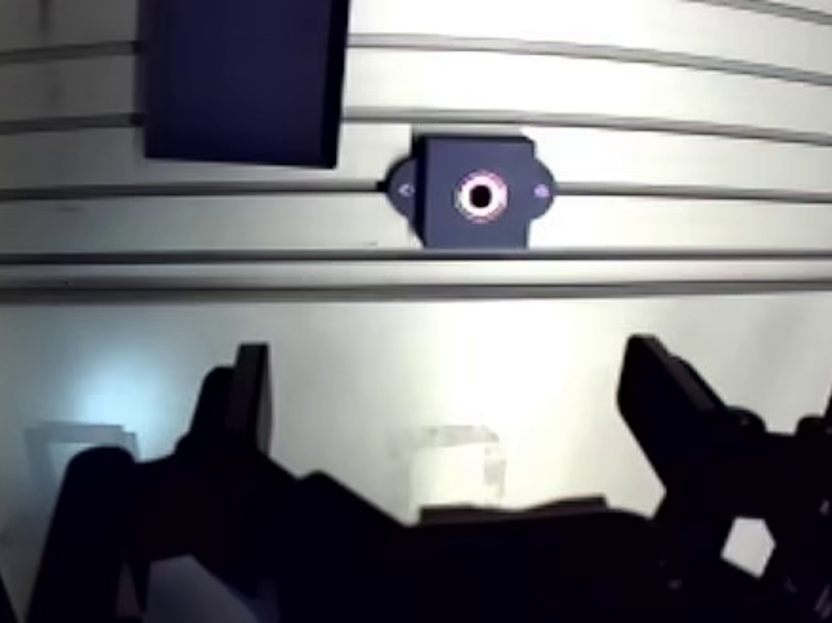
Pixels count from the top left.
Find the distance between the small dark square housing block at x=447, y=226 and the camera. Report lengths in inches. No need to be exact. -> 19 inches, roughly.
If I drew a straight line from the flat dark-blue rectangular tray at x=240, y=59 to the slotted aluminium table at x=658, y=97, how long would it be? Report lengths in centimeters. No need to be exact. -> About 30 centimeters apart.
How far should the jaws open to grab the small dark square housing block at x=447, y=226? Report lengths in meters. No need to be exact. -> roughly 0.08 meters
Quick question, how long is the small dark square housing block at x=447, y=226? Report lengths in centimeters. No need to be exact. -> Probably 13 centimeters.
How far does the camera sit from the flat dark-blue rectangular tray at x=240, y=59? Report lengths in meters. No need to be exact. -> Somewhere near 0.46 meters.
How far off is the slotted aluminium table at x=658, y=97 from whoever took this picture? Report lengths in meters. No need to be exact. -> About 0.48 meters.
